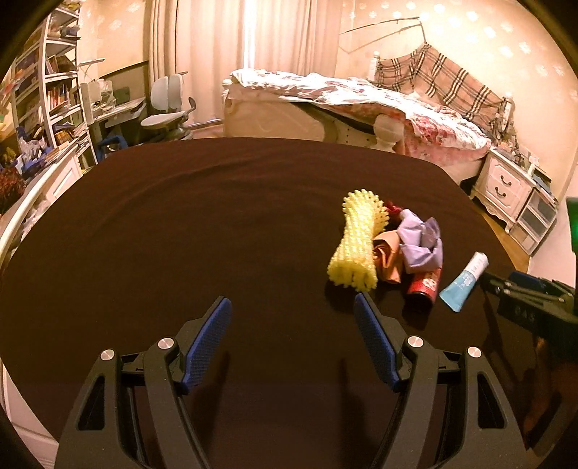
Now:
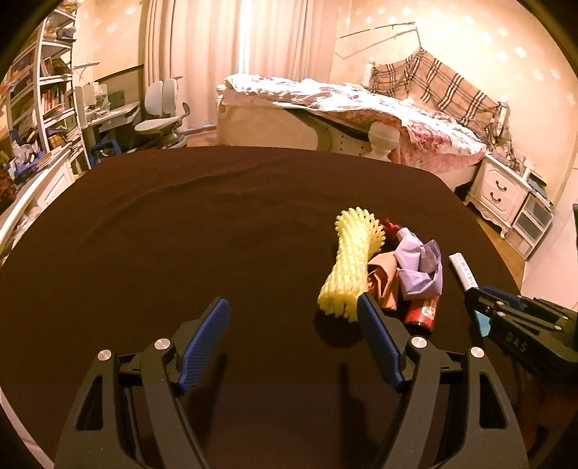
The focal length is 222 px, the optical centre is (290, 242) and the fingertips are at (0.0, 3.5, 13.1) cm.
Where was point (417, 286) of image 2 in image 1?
[418, 259]
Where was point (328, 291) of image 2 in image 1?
[338, 260]
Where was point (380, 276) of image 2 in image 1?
[384, 250]
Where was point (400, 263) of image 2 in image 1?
[402, 240]
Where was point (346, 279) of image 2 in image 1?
[353, 249]
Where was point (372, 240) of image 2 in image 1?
[376, 219]
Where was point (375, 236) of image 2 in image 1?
[379, 216]
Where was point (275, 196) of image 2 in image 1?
[281, 183]
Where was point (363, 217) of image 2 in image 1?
[368, 198]
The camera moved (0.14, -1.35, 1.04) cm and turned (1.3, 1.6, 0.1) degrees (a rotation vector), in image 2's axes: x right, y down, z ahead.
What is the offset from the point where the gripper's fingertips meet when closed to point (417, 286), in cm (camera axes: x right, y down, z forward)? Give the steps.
In image 1: (418, 259)
Lens distortion: too large to triangulate
Depth by eye ≈ 13.5 cm
Right of the camera ≈ 8.9 cm
Down from the camera ≈ 3.1 cm
From the fingertips = (right, down, depth) - fingertips = (8.9, 3.1, 13.5) - (0.0, 3.5, 13.1) = (8.9, -0.4, 0.4) cm
Would the fingertips close on that exact spot? no
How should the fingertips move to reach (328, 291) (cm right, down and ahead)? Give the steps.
In image 1: (338, 260)
Lens distortion: small
Corrected for the turn = (338, 260) rotated by (-1.3, -1.6, -0.1) degrees = (332, 265)
Parallax in y = 265 - 291 = -26 px
Pixels from centre = 265 - 242 = 23 px
Depth = (focal length × move down - pixels from centre × move ahead) / parallax = (222 × (-1.35) - 23 × 1.04) / (-26) = (-299.7 - 23.92) / (-26) = -323.62 / (-26) = 12.4 cm
Right of the camera = (x - centre x) × depth / focal length = (328 - 290) × 12.4 / 222 = 2.1 cm
Down from the camera = (y - centre y) × depth / focal length = (291 - 242) × 12.4 / 222 = 2.7 cm
From the fingertips = (right, down, depth) - fingertips = (2.1, 2.7, 12.4) - (0.0, 3.5, 13.1) = (2.1, -0.8, -0.7) cm
Would the fingertips close on that exact spot? maybe
